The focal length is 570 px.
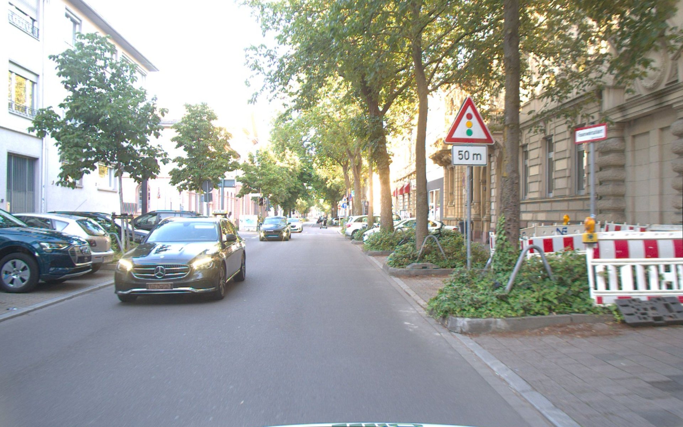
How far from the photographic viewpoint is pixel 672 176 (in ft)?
46.7

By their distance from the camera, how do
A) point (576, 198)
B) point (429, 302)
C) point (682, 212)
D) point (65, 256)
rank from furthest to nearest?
point (576, 198)
point (682, 212)
point (65, 256)
point (429, 302)

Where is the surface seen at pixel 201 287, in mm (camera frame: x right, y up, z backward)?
(-2496, -1273, -9878)

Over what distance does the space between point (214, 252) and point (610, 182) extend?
11.7 metres

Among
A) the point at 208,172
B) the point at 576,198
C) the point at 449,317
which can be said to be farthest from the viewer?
the point at 208,172

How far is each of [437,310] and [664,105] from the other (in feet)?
29.4

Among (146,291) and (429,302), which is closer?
(146,291)

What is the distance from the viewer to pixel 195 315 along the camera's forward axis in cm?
893

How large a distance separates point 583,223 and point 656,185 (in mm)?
1985

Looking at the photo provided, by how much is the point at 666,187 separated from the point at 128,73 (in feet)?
50.2

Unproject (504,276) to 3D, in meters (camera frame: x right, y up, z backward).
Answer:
(2.28, -0.92, -8.30)

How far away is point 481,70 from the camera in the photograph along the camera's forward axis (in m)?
11.1

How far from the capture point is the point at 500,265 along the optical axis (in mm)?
8714

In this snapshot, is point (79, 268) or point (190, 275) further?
point (79, 268)

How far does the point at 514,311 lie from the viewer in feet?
25.2

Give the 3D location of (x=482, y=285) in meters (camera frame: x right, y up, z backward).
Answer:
(2.01, -1.06, -8.53)

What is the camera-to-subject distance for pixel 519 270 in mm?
8048

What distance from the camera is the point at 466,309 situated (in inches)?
312

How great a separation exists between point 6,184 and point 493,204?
2038 centimetres

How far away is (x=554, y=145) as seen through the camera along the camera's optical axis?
2138 cm

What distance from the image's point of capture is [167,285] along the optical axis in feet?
32.1

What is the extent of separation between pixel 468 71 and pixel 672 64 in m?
6.03

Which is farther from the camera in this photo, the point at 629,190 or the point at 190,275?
the point at 629,190
